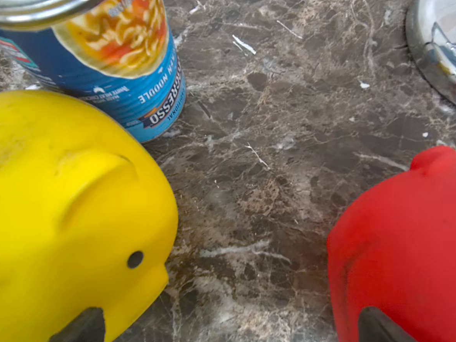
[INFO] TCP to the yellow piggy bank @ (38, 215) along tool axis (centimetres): 0.6
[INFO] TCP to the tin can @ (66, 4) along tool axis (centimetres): 5.0
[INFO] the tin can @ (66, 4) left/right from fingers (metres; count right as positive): -0.060
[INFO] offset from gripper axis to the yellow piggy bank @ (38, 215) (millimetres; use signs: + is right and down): [-61, -40]
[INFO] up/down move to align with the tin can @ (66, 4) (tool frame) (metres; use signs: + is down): -0.098
